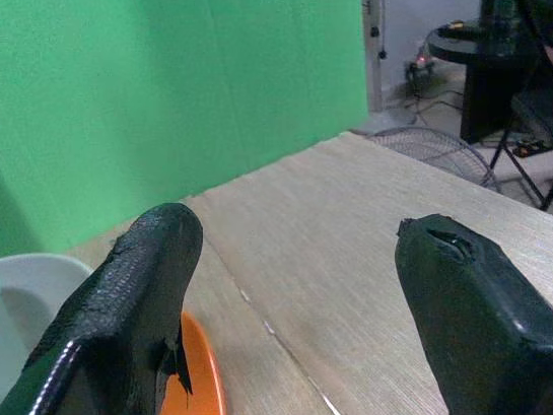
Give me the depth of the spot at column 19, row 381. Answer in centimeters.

5.8cm.

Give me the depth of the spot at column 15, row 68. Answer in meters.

0.319m.

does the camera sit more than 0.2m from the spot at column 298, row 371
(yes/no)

Yes.

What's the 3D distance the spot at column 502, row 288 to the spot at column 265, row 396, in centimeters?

20.9cm.

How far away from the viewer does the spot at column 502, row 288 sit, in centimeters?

6.7cm.

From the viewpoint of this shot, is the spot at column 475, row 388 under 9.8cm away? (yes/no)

Yes.

